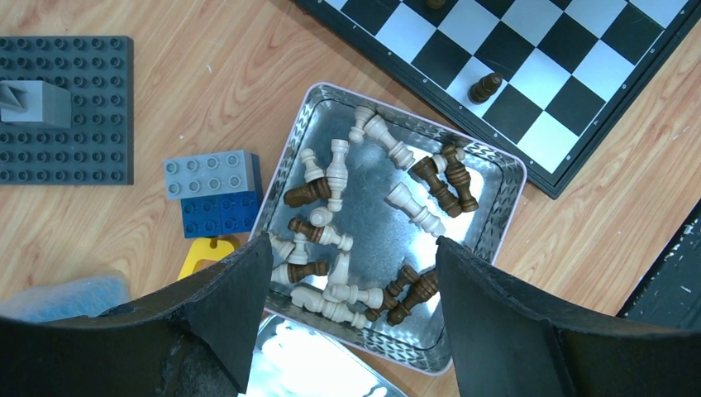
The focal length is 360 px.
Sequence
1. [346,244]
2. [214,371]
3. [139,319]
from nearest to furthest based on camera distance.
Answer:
1. [139,319]
2. [214,371]
3. [346,244]

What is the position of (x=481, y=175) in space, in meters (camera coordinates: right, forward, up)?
(0.105, 0.301, 0.022)

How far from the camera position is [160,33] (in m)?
0.311

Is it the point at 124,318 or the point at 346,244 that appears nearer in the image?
the point at 124,318

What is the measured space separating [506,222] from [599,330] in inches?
8.34

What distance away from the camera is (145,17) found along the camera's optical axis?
31.1cm

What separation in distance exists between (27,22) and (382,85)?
31.9 centimetres

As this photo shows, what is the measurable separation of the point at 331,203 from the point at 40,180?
25.0 cm

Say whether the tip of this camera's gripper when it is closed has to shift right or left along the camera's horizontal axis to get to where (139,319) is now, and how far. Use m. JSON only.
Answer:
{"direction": "left", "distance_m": 0.038}

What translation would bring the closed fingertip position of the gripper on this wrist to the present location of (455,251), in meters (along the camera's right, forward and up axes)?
(0.036, -0.026, 0.000)

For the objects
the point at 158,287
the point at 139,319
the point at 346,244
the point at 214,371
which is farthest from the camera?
the point at 158,287

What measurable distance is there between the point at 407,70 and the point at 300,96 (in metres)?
0.093

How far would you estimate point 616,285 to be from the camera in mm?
301

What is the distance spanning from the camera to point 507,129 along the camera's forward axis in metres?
0.283

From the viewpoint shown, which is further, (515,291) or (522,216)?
(522,216)

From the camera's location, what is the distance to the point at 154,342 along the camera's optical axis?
0.201 feet

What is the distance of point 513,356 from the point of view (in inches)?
3.03

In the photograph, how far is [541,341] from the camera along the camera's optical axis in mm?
66

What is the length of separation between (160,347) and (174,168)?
0.236 metres

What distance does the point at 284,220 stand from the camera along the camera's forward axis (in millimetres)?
305

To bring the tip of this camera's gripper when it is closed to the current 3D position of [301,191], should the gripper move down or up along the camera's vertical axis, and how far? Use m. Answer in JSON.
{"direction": "up", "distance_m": 0.026}

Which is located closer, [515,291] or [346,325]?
[515,291]

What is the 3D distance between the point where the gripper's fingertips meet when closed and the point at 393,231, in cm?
15.7

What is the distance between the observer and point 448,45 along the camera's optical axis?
283 millimetres

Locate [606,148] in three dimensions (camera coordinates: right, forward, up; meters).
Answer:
(0.211, 0.300, 0.046)

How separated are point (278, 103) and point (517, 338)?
27.9 centimetres

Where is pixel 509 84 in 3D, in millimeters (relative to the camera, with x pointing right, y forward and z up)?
(121, 282, 93)
